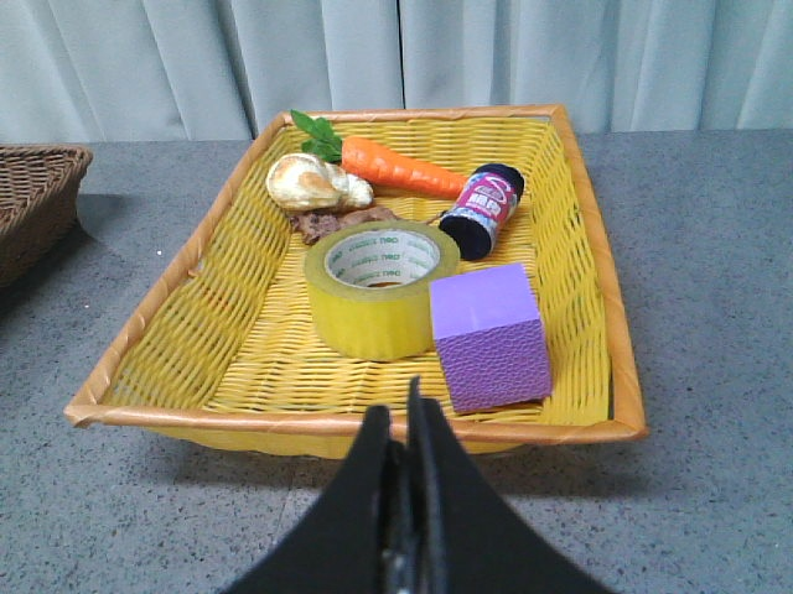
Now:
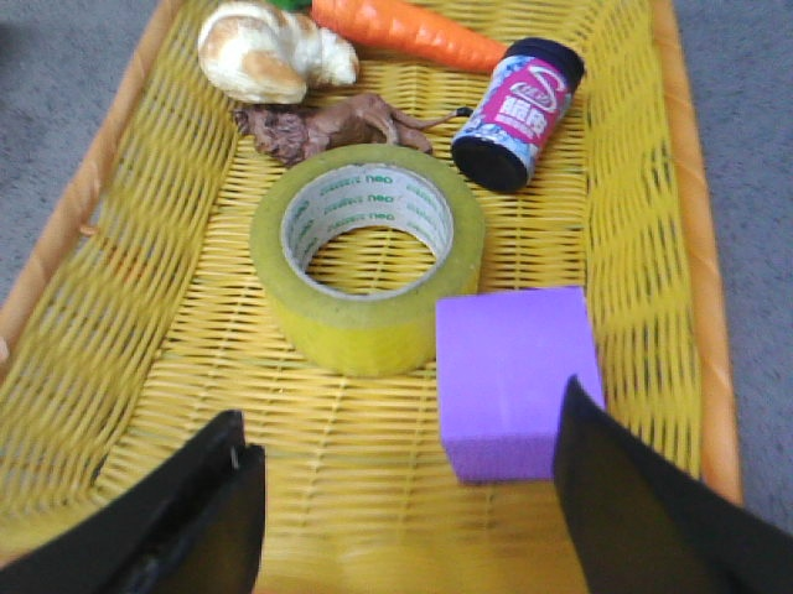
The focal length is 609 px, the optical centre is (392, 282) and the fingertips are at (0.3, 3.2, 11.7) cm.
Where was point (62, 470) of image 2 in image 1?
[171, 408]
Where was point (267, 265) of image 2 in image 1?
[315, 277]
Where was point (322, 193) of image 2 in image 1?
[351, 249]
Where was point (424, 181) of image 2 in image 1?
[419, 235]
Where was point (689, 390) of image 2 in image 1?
[599, 316]
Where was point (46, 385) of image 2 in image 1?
[164, 352]
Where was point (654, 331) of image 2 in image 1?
[578, 300]
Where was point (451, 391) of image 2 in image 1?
[441, 317]
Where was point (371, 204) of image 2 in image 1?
[383, 263]
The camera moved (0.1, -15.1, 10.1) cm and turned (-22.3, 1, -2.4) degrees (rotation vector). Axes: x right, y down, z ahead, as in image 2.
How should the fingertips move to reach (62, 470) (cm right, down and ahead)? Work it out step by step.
Same point in image 1: (171, 408)
Lens distortion: small
Without the rotation = (171, 408) rotated by (22.3, -1, 2.4) degrees = (159, 158)
Shift in y = 158 − 470 = -312 px
Pixels from centre = 158 − 282 = -124 px
Depth = (focal length × move down − pixels from centre × move ahead) ÷ shift = (609 × (-15.1) − (-124) × 10.1) ÷ (-312) = (-9195.9 − (-1252.4)) ÷ (-312) = -7943.5 ÷ (-312) = 25.5 cm
Right of the camera = (x − centre x) × depth ÷ focal length = (62 − 392) × 25.5 ÷ 609 = -13.8 cm
Down from the camera = (y − centre y) × depth ÷ focal length = (470 − 282) × 25.5 ÷ 609 = 7.9 cm
Offset = (right, down, depth) − fingertips = (-13.8, 7.9, 25.5) − (0.3, 3.2, 11.7) = (-14.1, 4.7, 13.8) cm
Between the fingers? no
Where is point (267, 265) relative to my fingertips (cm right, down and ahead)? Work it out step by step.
Same point in image 1: (315, 277)
Lens distortion: small
Without the rotation = (315, 277) rotated by (22.3, -1, 2.4) degrees = (303, 22)
Shift in y = 22 − 265 = -243 px
Pixels from centre = 22 − 282 = -260 px
Depth = (focal length × move down − pixels from centre × move ahead) ÷ shift = (609 × (-15.1) − (-260) × 10.1) ÷ (-243) = (-9195.9 − (-2626)) ÷ (-243) = -6569.9 ÷ (-243) = 27.0 cm
Right of the camera = (x − centre x) × depth ÷ focal length = (267 − 392) × 27.0 ÷ 609 = -5.5 cm
Down from the camera = (y − centre y) × depth ÷ focal length = (265 − 282) × 27.0 ÷ 609 = -0.8 cm
Offset = (right, down, depth) − fingertips = (-5.5, -0.8, 27.0) − (0.3, 3.2, 11.7) = (-5.8, -4.0, 15.3) cm
Between the fingers? no
